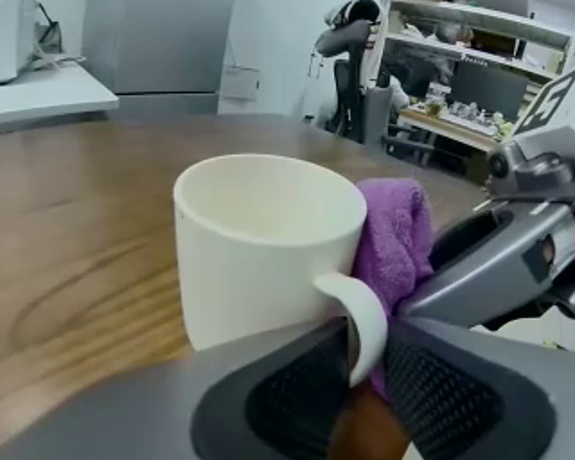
How far away from the viewer does pixel (191, 40) sit?
1050 millimetres.
Camera distance of pixel (176, 6)?
905 millimetres.
Which lies at a shorter distance from the camera: pixel (435, 365) or pixel (433, 259)?
Pixel (435, 365).
how far away is pixel (550, 99) from the camera in this shot
106 millimetres.
How far is it from pixel (550, 99) over to pixel (433, 259)?
138 millimetres.
Tell which is farther away: pixel (309, 53) or pixel (563, 155).
Pixel (309, 53).
So how far is pixel (563, 155) from pixel (191, 40)?
1383 millimetres.
